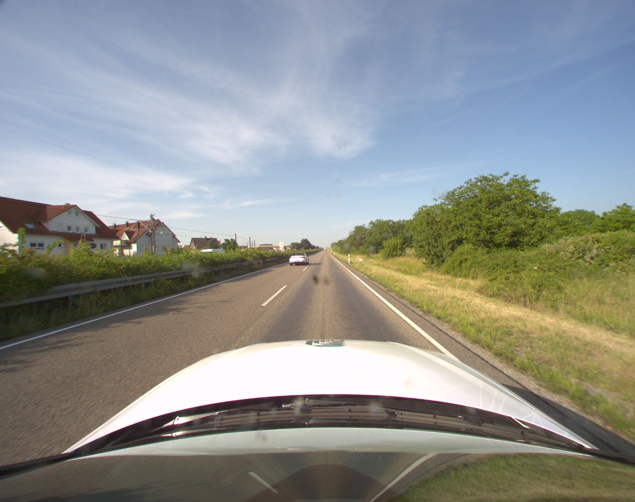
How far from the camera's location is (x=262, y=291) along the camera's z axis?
367 inches

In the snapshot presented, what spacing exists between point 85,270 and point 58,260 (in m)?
1.14

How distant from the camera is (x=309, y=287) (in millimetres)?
9867

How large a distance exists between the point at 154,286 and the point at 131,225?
71.1 m

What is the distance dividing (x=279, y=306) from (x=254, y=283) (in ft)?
17.1

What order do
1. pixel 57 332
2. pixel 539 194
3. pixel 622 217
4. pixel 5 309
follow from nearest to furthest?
pixel 57 332
pixel 5 309
pixel 539 194
pixel 622 217

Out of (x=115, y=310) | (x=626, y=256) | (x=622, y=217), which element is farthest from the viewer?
(x=622, y=217)

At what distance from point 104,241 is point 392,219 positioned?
225 ft

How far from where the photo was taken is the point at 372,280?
12.5m

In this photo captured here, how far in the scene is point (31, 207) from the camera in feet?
122

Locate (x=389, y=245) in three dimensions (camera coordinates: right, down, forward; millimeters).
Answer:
(11655, -596, 40876)

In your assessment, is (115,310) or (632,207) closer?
(115,310)

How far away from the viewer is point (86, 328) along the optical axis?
4959 mm

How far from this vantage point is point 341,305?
667cm

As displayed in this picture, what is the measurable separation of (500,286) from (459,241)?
521 inches

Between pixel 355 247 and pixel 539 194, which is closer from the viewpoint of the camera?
pixel 539 194

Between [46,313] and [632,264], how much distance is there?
24193 millimetres

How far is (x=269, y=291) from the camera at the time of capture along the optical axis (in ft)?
30.0

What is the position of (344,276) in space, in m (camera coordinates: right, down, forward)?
(1.33, 1.56, 13.79)

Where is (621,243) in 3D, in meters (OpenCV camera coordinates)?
(17.23, -0.33, 13.66)

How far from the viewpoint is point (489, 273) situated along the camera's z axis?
14756 millimetres

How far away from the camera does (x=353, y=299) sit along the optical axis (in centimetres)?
746

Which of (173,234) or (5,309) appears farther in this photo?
(173,234)
